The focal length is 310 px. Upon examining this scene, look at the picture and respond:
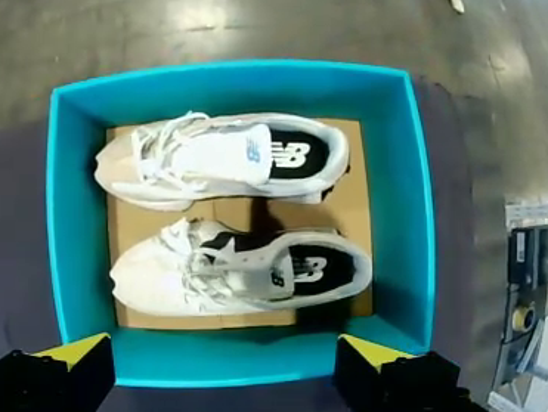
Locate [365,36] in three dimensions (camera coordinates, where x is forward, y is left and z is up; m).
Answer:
(1.310, -0.471, 0.823)

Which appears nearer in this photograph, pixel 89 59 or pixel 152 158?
pixel 152 158

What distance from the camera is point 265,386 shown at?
0.385 meters

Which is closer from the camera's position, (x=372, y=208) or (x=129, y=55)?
(x=372, y=208)

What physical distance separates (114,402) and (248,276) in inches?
12.17

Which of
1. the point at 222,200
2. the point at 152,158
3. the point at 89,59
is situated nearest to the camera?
the point at 152,158

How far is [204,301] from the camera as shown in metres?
0.290

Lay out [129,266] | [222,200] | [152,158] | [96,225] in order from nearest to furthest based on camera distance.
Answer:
[152,158] → [129,266] → [96,225] → [222,200]

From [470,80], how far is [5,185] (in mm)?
2007

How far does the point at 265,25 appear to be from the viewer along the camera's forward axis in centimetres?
123.4

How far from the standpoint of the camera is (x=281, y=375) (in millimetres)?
253

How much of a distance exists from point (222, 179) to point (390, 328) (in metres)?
0.270

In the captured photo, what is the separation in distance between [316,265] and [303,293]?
37 millimetres

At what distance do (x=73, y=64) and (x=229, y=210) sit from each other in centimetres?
127.2

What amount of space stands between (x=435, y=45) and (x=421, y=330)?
1.671m

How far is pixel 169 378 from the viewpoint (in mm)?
241

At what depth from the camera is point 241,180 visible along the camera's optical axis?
10.93 inches

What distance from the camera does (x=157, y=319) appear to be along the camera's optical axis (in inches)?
14.51

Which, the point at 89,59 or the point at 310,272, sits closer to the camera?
the point at 310,272

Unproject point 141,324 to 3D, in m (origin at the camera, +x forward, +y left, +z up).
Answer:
(0.365, 0.174, -0.158)

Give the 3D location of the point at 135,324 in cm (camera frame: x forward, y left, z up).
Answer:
(36.4, 18.3, -15.9)

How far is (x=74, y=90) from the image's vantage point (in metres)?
0.246

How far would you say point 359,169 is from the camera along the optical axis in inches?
16.62
